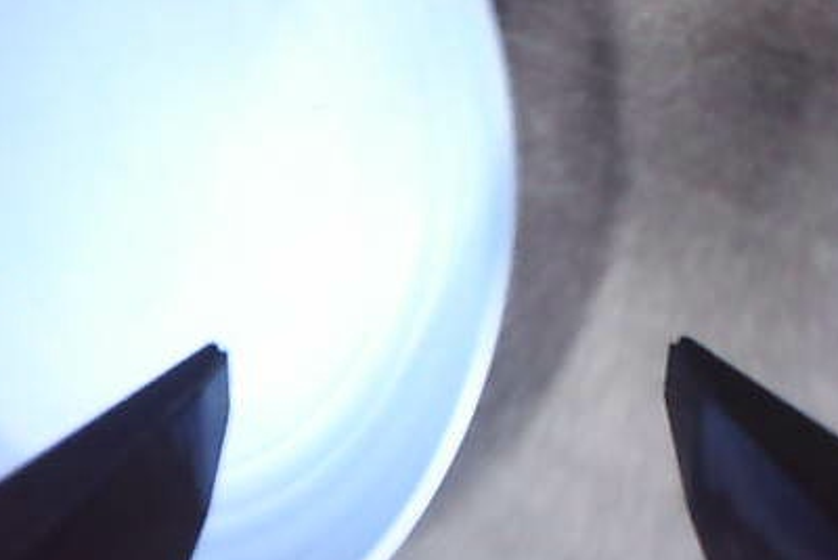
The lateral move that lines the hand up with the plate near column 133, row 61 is 0.07 meters to the left.
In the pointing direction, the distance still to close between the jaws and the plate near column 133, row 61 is 0.10 meters.
